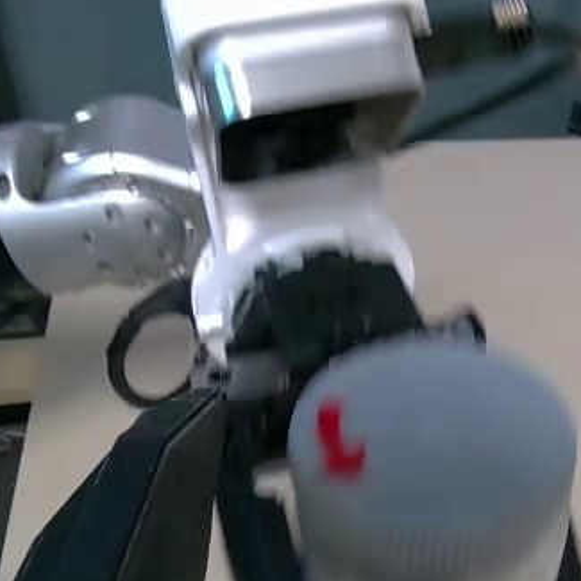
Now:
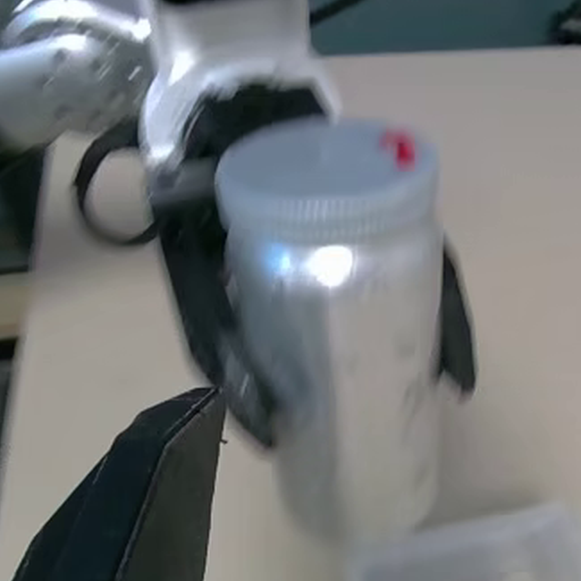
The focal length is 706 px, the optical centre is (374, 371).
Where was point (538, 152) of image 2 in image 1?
[570, 255]
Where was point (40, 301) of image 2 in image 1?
[54, 412]
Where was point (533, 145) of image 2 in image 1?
[564, 247]
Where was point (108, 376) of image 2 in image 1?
hidden
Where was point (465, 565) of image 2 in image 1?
out of view
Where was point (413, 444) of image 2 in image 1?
out of view
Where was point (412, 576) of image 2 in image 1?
out of view
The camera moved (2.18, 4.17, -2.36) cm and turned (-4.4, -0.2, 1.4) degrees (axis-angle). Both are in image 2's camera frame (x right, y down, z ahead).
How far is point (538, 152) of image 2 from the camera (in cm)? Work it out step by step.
Same point in image 1: (570, 255)
Lens distortion: small
With the camera's turn undone = (570, 255) rotated by (4.4, 0.2, -1.4) degrees = (572, 193)
Disparity in y = 193 − 152 = 41 px
Pixels from centre = 193 − 371 = -178 px
Depth = (focal length × move down − pixels from centre × move ahead) ÷ disparity = (706 × 4.17 − (-178) × (-2.36)) ÷ 41 = (2944.02 − 420.08) ÷ 41 = 2523.94 ÷ 41 = 61.6 cm
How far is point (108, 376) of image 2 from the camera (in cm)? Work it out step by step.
Same point in image 1: hidden, so can't triangulate
Depth ≈ 40.2 cm
